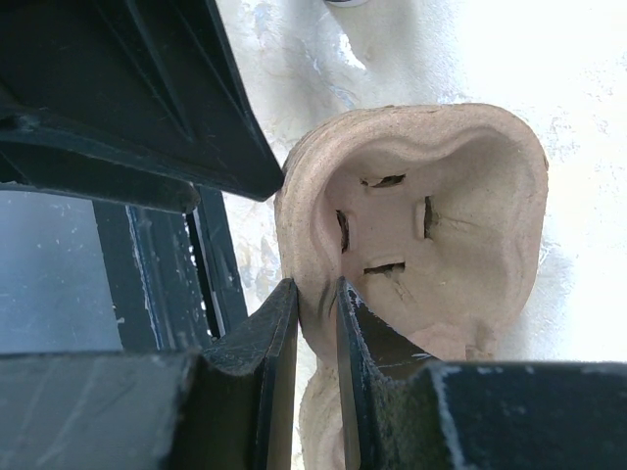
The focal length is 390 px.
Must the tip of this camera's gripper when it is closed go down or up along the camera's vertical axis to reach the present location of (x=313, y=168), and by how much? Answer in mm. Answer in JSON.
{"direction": "up", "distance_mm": 42}

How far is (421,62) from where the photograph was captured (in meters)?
0.240

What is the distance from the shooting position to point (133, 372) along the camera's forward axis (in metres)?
0.033

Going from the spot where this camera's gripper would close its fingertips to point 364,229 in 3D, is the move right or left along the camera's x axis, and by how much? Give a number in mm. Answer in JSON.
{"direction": "right", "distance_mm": 22}

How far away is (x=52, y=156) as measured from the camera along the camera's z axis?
0.151m

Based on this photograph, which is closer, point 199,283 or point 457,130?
point 457,130

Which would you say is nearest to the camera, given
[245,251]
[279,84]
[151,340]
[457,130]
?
[457,130]

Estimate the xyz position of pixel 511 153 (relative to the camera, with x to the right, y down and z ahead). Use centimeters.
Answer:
(7.2, -3.3, 14.4)

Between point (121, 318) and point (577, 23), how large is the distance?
0.415m

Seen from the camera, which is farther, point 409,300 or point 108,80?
point 409,300

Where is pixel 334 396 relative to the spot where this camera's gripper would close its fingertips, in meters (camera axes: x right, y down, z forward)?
(0.007, 0.050, 0.020)

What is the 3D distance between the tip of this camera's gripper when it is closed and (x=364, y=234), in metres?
0.044

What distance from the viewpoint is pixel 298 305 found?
0.134 meters

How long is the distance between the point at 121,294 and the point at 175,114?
1.012ft

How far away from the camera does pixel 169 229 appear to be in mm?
338

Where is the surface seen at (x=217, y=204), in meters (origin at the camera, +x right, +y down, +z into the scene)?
(-0.086, -0.031, 0.320)

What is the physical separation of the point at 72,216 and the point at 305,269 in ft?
1.174

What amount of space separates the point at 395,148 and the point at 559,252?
0.468ft

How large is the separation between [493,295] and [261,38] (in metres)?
0.245

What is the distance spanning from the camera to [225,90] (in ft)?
0.400

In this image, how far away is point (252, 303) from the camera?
313 mm

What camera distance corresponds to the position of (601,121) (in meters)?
0.203

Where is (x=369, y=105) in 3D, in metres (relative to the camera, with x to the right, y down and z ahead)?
(0.032, -0.091, 0.257)

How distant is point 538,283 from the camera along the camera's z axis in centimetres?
22.3

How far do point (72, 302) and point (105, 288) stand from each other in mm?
59

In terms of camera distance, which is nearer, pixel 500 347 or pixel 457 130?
pixel 457 130

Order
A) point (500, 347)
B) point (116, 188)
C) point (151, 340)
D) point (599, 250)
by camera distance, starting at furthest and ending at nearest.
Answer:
point (151, 340)
point (500, 347)
point (599, 250)
point (116, 188)
